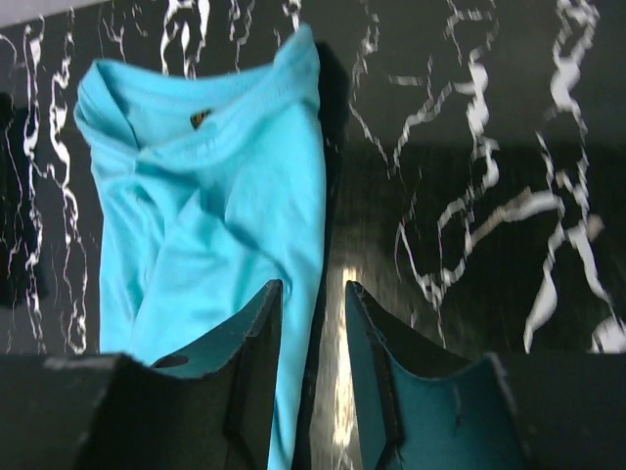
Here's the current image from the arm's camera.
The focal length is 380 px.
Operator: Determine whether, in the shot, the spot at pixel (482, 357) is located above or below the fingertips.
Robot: Below.
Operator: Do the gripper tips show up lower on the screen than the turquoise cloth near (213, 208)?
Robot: Yes.
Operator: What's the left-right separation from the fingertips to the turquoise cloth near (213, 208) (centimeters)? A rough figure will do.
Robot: Left by 6cm.
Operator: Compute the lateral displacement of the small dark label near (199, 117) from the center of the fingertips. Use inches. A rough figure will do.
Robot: Left by 3in.
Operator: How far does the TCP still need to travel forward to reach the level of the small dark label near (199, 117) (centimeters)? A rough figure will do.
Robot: 13cm.
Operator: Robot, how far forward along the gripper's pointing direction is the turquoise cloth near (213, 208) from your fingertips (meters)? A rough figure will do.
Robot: 0.08m.
